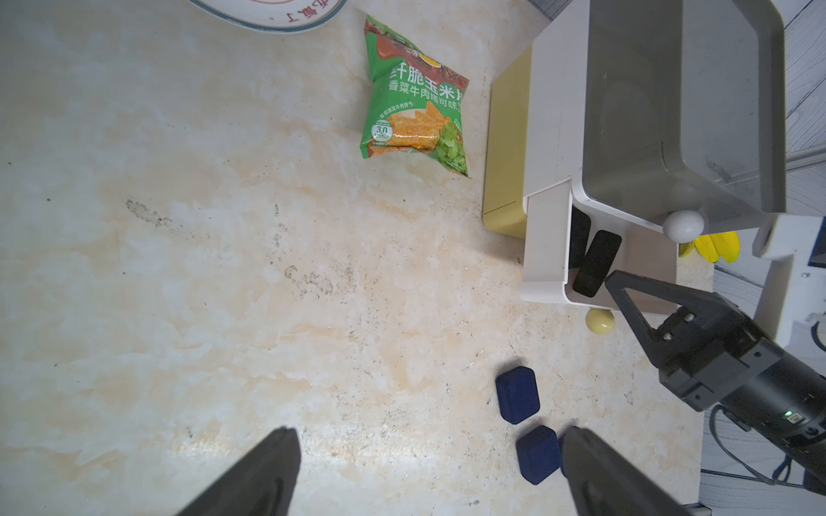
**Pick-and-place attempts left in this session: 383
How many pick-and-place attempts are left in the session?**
383 attempts

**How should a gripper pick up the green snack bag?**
Gently, without crushing the contents

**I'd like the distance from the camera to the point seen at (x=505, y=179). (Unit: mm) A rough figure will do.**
344 mm

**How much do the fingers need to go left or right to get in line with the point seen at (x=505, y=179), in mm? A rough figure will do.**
100 mm to the right

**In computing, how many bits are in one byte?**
Eight bits

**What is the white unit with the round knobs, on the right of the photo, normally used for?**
It is used for storing small items neatly in its drawers.

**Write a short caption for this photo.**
Robot arm beside an open drawer on a tabletop

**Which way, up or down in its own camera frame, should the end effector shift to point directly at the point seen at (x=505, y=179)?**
Up

